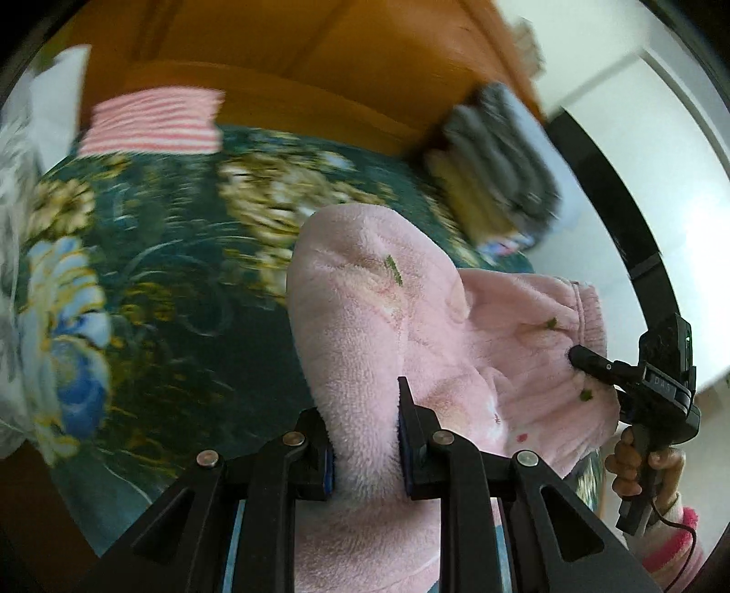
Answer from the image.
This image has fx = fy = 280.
Which is at a greater distance from the camera, the bedspread near (159, 274) or the pink fleece near (366, 329)?

bedspread

Compute the depth of the point at (160, 257) in camera coordinates. Measure in millimeters. Just the number.

245

i need the depth for the point at (398, 513)
Measure in millimeters. Just the number.

72

Compared with the point at (329, 540), is the point at (245, 273) farther from the camera? Reply YES or NO.

YES

What's the distance from my viewpoint to the point at (161, 471) (millimeters)? Just the number.

166

Work out how far the point at (179, 416) is from the camera's viewpoint. Measure in millimeters. Just the number.

200

